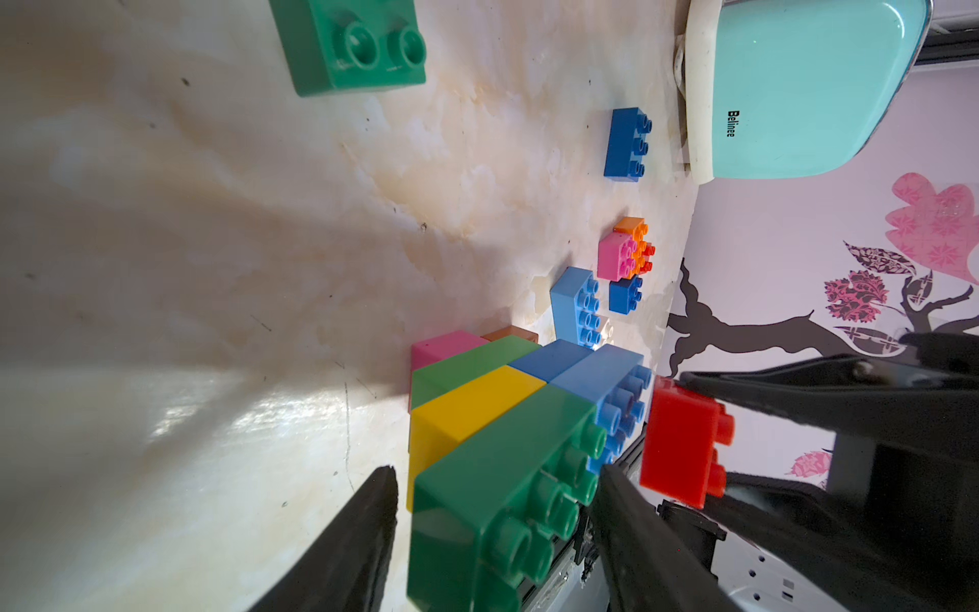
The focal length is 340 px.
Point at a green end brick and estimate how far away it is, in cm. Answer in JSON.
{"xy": [352, 45], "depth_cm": 8.1}
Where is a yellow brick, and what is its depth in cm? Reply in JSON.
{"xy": [446, 419], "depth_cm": 9.4}
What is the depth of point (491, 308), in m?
0.184
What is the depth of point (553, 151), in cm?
20.4
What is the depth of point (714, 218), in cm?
69.7
